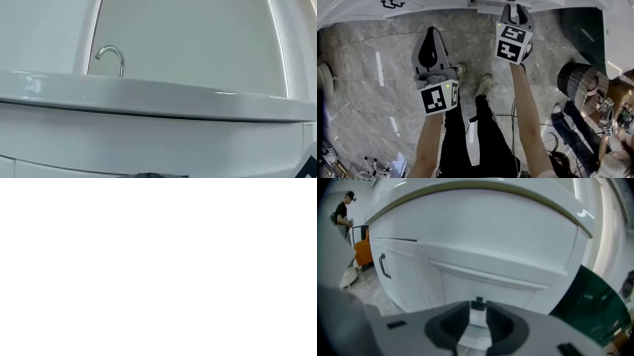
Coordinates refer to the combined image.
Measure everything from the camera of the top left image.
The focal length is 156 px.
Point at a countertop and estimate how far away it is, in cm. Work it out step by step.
Position in the image: (126, 95)
Opposite edges: (115, 114), (118, 78)
Span in pixels = sqrt((118 - 115)**2 + (114 - 78)**2) = 36 px
True span ~ 5.2 cm
Depth = focal length * true span / span in pixels = 156 * 5.2 / 36 = 22.5 cm
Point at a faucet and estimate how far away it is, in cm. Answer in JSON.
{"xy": [121, 57], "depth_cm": 67.6}
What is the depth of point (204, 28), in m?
1.019
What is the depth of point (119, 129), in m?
0.231
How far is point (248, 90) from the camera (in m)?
0.982
